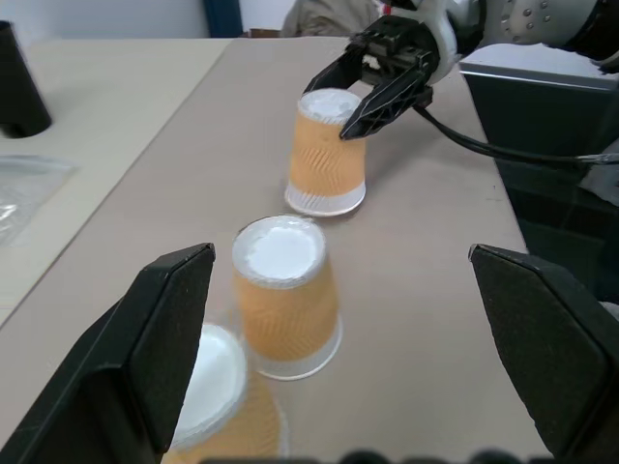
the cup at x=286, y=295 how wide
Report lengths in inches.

2.2 inches

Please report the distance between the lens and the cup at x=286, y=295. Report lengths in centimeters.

19.8 centimeters

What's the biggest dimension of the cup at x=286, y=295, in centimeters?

10.4 centimeters

